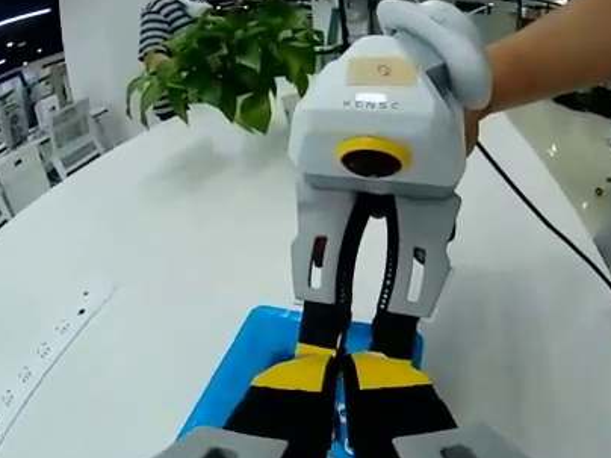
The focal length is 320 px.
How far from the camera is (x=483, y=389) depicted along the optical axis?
19.0cm

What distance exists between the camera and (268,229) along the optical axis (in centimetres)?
40.7

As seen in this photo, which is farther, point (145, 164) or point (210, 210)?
point (145, 164)

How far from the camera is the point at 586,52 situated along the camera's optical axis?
126 millimetres

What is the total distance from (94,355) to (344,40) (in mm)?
1956

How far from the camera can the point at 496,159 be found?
0.496 meters

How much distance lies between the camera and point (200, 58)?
0.476 meters

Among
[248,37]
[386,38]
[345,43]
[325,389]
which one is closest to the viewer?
[325,389]

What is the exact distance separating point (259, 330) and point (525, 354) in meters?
0.214

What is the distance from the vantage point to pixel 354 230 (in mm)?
168

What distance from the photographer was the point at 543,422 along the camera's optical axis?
149 mm

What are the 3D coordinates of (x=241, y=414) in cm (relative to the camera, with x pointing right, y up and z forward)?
(-1.7, -4.6, 6.8)

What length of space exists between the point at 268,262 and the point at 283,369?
0.260m

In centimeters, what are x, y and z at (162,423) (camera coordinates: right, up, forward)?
(-11.6, -15.4, 19.9)

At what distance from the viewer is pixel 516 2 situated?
3703mm

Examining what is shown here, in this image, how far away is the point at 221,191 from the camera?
0.518 meters

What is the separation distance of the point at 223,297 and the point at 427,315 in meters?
0.226

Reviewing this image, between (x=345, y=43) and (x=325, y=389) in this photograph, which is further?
(x=345, y=43)

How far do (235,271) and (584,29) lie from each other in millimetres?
390

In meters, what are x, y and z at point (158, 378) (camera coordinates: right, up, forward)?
(-0.131, -0.131, 0.237)

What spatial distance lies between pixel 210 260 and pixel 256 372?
178 mm

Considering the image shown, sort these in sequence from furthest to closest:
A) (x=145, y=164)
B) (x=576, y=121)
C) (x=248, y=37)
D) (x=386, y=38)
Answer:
(x=576, y=121), (x=145, y=164), (x=248, y=37), (x=386, y=38)

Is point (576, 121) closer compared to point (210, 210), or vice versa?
point (210, 210)
